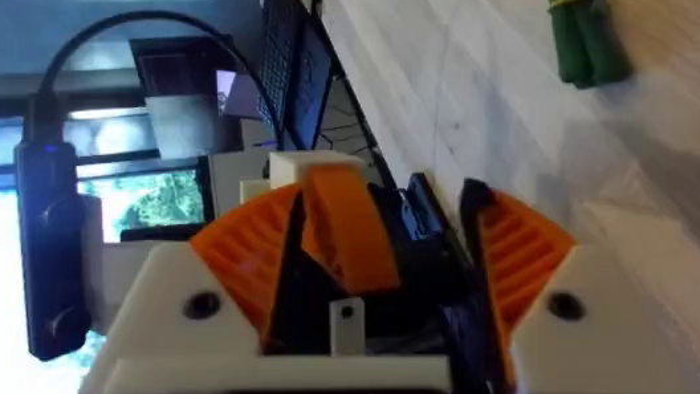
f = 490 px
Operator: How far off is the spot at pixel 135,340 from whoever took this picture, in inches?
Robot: 4.4 in
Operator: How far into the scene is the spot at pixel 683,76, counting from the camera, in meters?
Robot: 0.206 m
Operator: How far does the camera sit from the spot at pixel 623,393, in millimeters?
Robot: 95 mm
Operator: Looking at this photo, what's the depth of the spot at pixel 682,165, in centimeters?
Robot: 21.4 cm
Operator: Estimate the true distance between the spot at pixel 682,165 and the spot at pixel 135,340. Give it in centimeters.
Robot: 22.8 cm
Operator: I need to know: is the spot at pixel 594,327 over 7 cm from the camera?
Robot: yes
